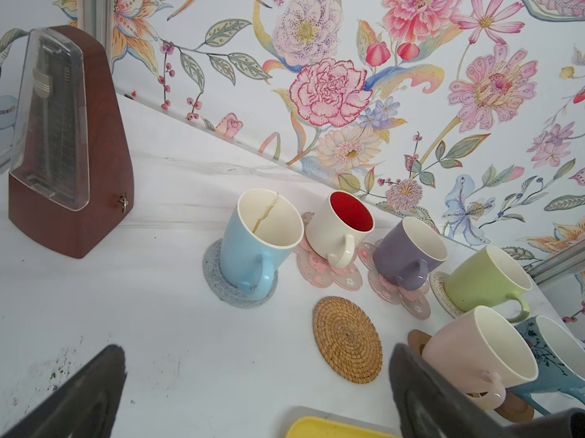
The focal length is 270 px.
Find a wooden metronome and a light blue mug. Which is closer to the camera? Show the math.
Wooden metronome: at (69, 174), depth ≈ 25.7 cm
Light blue mug: at (276, 230), depth ≈ 35.8 cm
Comparison: 25.7 < 35.8
Closer to the camera: wooden metronome
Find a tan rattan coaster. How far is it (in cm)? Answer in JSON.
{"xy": [346, 335], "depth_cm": 37.5}
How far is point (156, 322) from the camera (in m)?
0.29
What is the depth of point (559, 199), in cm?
64.5
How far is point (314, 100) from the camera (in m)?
0.56
